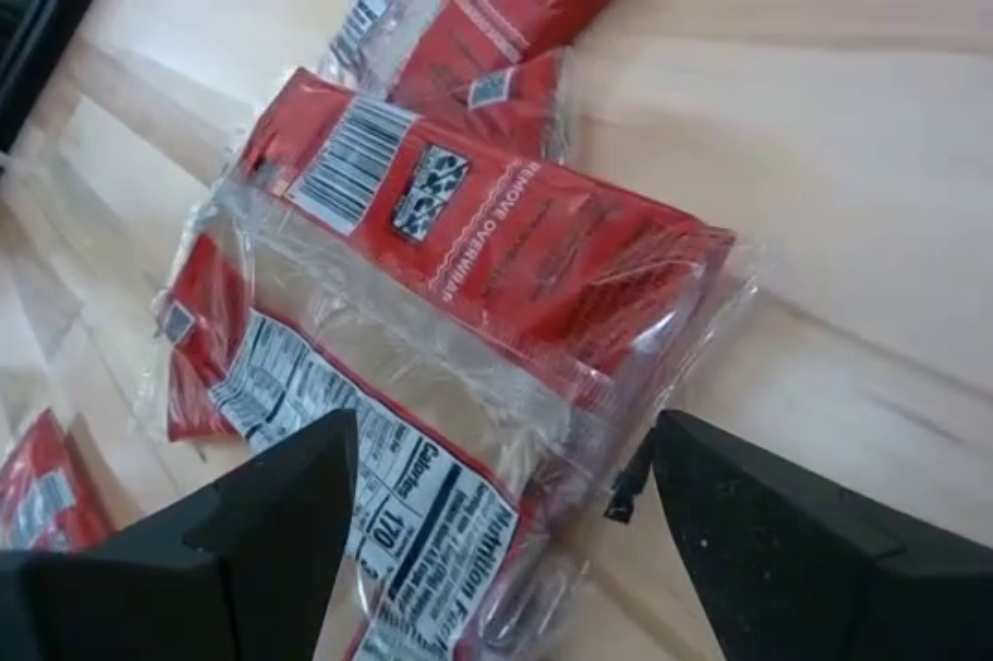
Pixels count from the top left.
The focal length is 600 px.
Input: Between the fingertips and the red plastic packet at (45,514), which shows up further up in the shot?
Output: The fingertips
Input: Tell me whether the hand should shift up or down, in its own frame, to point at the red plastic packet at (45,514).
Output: Down
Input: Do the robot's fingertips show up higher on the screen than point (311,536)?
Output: Yes
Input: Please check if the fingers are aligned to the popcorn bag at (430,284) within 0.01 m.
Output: No
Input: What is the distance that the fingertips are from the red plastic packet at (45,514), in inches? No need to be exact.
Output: 9 in
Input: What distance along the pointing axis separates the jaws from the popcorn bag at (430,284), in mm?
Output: 48 mm
